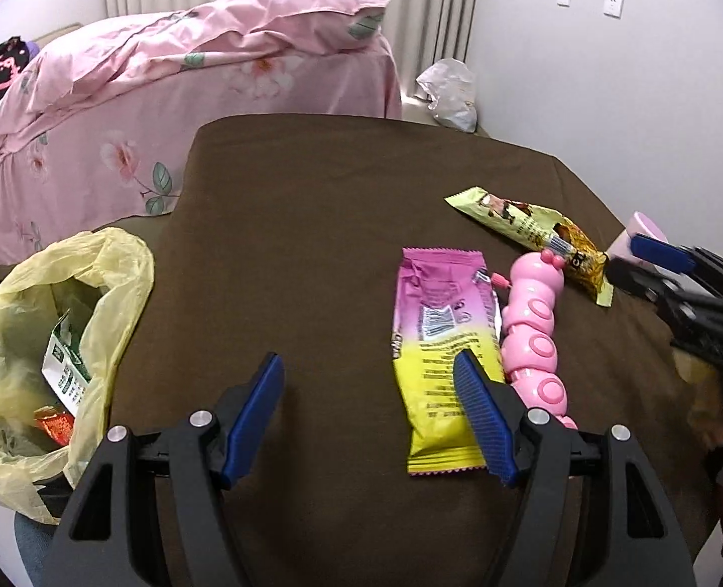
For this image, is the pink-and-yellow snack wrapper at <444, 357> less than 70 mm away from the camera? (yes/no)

no

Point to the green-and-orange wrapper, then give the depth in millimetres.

<535, 237>, 208 mm

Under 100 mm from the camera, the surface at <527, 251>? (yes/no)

no

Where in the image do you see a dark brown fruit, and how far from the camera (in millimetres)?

I can't tell, because I don't see any dark brown fruit.

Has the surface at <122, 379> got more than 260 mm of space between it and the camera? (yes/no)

no

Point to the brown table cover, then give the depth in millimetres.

<294, 242>, 190 mm

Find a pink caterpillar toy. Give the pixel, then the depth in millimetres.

<533, 336>, 141 mm

